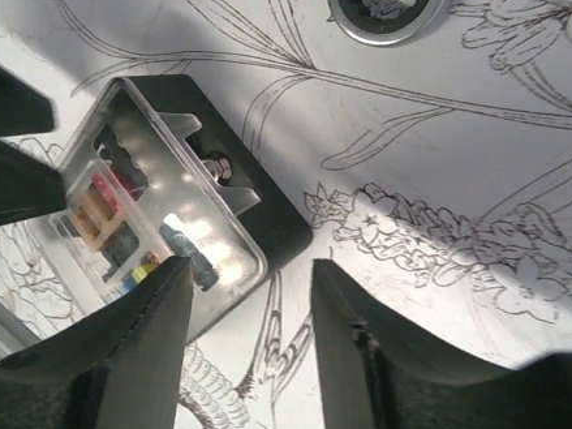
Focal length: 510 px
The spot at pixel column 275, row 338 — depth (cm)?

Roughly 21.0cm

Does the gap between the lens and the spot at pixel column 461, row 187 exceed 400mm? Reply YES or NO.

NO

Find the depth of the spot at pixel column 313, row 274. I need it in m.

Roughly 0.136m

